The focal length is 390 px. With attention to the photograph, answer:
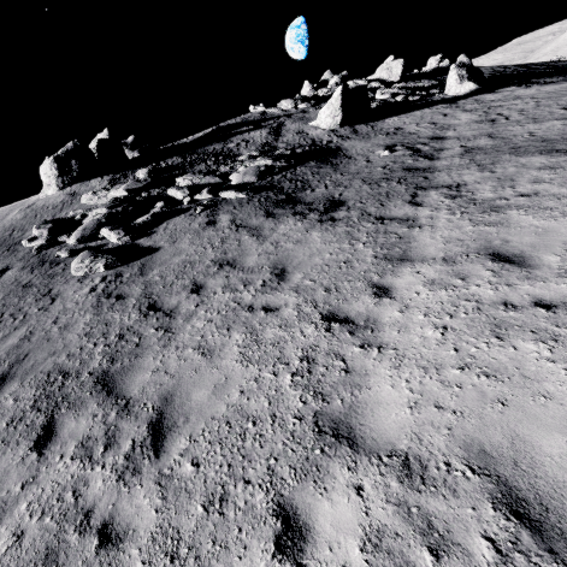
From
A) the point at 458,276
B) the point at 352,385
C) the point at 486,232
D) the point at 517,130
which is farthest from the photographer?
the point at 517,130

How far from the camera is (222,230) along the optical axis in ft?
37.6

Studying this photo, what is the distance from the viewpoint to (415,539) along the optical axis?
327cm

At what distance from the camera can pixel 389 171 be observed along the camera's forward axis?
13.0 meters

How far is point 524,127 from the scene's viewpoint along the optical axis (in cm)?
1335

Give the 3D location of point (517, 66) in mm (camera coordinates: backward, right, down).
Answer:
(-35937, 20688, -19471)

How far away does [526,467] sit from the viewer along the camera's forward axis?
348cm

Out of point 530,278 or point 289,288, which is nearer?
point 530,278

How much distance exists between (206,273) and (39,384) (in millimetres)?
4173

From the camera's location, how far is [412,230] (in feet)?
28.3

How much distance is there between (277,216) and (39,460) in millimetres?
8541

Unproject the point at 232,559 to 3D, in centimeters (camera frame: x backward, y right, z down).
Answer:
(-355, -48, 250)

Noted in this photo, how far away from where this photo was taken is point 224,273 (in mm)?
9068

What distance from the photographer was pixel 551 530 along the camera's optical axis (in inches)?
120

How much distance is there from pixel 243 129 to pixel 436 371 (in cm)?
2219

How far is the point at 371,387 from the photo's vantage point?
489 centimetres

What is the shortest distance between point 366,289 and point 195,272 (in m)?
4.43

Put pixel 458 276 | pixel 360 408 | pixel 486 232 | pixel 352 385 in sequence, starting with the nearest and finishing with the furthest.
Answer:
1. pixel 360 408
2. pixel 352 385
3. pixel 458 276
4. pixel 486 232

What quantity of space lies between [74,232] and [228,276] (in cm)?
774

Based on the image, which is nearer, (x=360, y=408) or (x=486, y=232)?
(x=360, y=408)

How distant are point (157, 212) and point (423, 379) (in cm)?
1139

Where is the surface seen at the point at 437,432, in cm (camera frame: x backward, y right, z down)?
(-405, 152, 148)

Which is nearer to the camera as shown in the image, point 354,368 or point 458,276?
point 354,368
